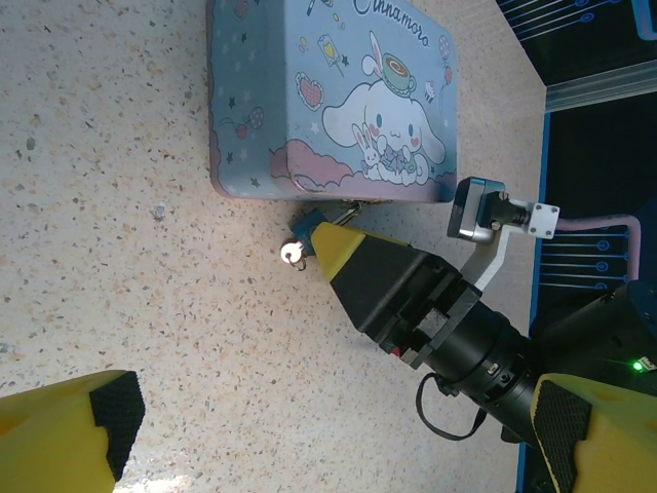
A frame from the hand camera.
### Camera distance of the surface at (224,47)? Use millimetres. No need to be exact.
224 mm

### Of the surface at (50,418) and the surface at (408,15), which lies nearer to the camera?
the surface at (50,418)

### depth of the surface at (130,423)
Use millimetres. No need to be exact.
91 mm

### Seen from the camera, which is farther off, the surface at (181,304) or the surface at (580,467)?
the surface at (181,304)

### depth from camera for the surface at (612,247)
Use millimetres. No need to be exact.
674 mm

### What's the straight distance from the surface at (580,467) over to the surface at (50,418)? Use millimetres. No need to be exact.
98 mm

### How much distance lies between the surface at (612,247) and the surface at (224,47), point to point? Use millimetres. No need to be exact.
714 mm

